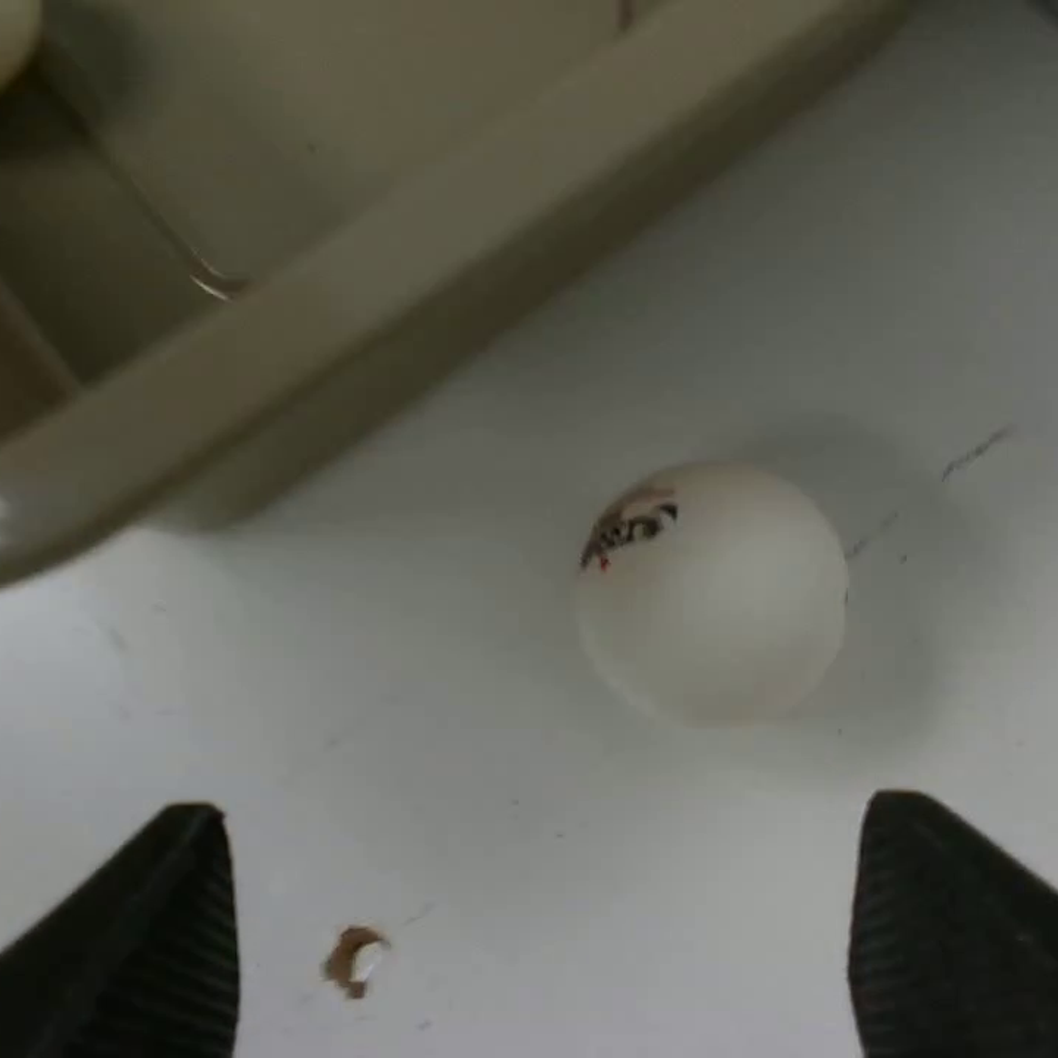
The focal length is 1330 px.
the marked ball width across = 1.7 inches
